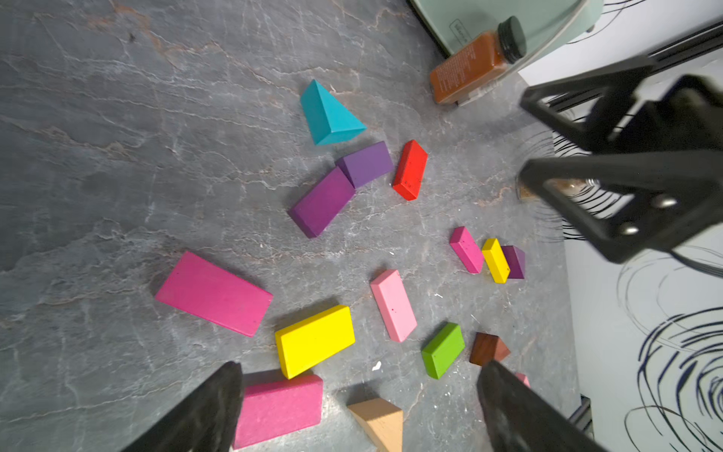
- the yellow brick located at (x=322, y=335) approach depth from the fingertips: 78mm
- lateral correction for the yellow brick located at (x=322, y=335): left: 28mm
